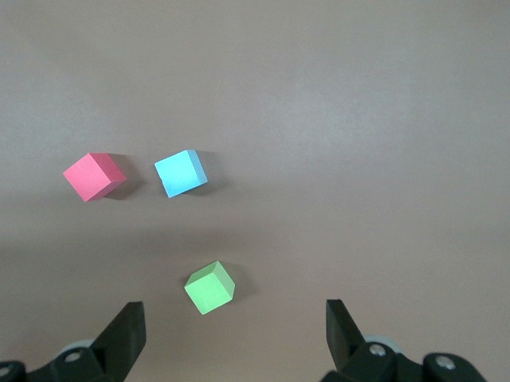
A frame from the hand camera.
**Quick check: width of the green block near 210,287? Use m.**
Around 0.077 m.

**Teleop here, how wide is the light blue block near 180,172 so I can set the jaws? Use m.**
Around 0.071 m.

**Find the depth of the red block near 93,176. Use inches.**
Around 19.7 in.

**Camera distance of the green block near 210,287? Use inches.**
Around 20.3 in.

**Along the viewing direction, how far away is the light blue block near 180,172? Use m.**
Around 0.494 m.

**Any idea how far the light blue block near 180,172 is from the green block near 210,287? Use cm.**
Around 19.9 cm.

